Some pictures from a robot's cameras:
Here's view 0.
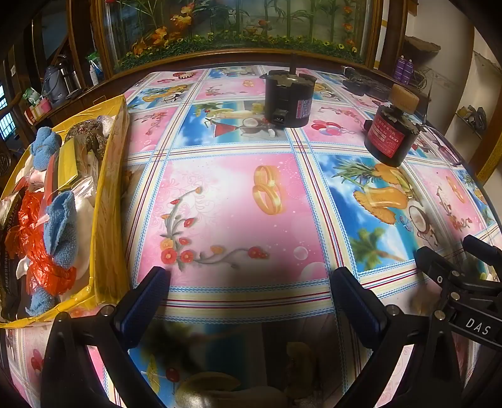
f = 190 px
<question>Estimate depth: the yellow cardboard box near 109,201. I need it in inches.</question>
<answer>4.3</answer>
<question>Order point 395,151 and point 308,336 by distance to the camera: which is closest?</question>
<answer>point 308,336</answer>
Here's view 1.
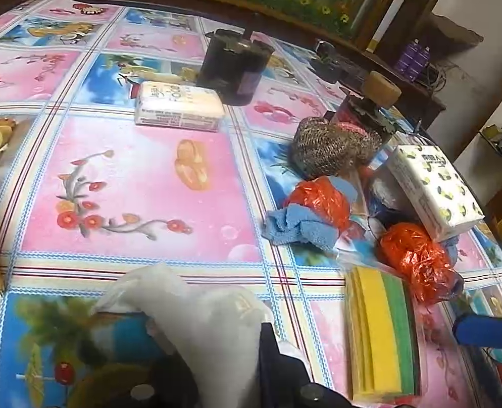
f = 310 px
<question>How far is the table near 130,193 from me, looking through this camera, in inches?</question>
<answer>6.7</answer>
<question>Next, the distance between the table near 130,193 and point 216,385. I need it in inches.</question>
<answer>4.7</answer>
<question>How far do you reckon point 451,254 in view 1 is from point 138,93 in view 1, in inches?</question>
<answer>11.0</answer>
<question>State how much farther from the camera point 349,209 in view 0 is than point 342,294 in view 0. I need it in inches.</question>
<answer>2.2</answer>
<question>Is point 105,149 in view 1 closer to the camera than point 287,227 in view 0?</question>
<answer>No</answer>
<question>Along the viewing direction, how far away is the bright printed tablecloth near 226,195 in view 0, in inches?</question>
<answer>6.1</answer>
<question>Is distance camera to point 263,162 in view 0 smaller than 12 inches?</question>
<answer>Yes</answer>
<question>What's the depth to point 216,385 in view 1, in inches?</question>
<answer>3.6</answer>
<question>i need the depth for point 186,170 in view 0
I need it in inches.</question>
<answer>6.8</answer>
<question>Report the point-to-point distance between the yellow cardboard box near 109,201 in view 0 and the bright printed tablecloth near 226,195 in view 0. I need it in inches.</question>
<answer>3.6</answer>
